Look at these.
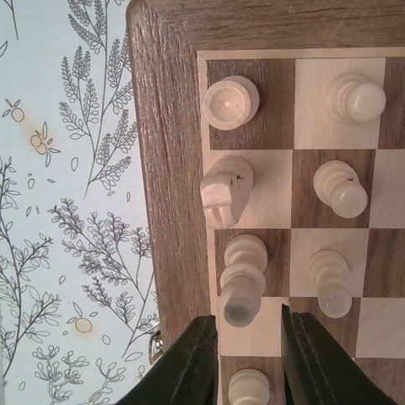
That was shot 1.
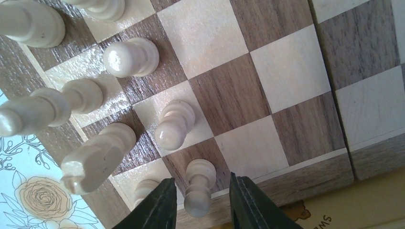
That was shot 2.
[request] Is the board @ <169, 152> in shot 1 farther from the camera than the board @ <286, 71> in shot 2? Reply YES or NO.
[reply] YES.
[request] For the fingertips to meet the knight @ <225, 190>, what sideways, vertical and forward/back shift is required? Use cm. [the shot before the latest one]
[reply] Left 0.9 cm, up 3.2 cm and forward 2.0 cm.
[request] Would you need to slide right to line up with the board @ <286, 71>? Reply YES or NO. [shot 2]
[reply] YES.
